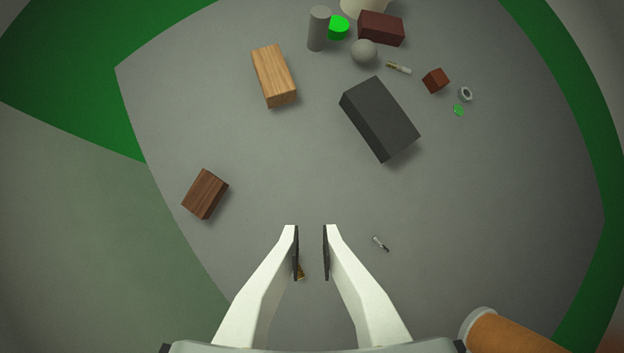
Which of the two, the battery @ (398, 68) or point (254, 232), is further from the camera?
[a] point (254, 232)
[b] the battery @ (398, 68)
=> [b]
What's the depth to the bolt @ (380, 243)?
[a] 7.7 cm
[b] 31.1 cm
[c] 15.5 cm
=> [b]
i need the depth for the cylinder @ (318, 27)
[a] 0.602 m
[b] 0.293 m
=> [b]
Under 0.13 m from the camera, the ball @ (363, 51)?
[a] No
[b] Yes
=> [a]
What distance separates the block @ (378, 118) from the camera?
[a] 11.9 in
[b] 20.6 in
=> [a]
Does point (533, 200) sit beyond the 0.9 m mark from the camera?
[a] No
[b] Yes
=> [a]
